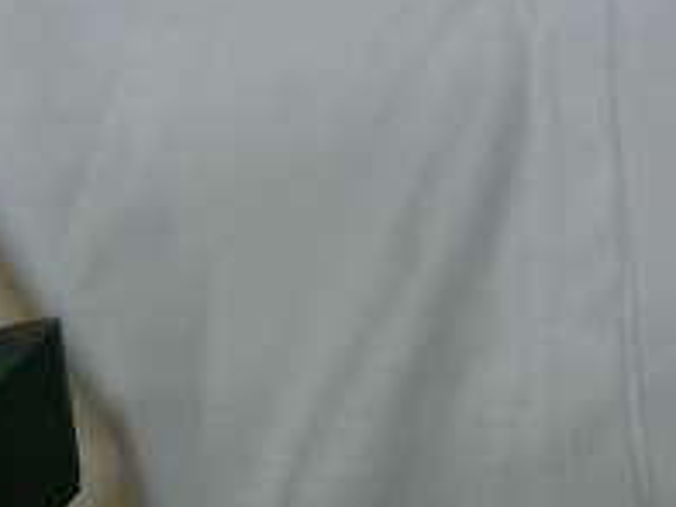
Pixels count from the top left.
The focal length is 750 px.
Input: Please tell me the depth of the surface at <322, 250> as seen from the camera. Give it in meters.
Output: 0.138 m
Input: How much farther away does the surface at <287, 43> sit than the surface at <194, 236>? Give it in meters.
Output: 0.026 m
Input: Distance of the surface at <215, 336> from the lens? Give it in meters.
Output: 0.128 m
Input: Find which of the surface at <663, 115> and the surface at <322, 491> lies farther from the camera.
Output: the surface at <663, 115>
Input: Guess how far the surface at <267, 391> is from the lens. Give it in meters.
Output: 0.124 m
